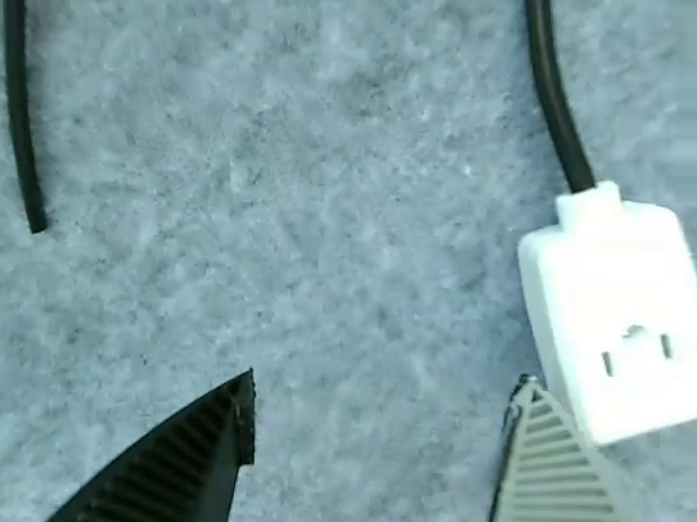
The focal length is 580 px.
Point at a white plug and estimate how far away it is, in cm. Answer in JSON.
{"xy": [610, 282], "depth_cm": 11.9}
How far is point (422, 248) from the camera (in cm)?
13.2
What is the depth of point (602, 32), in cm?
11.2
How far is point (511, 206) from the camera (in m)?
0.13
